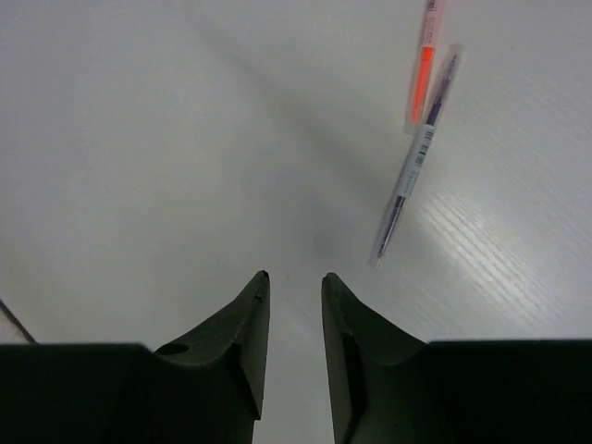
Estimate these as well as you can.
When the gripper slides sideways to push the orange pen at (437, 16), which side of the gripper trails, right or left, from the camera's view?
left
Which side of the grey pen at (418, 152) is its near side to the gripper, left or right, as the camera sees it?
left
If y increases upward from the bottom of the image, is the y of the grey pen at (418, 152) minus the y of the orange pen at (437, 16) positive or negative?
negative
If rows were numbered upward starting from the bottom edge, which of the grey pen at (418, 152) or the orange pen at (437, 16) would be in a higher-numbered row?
the orange pen
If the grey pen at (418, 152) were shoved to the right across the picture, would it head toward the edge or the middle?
the edge
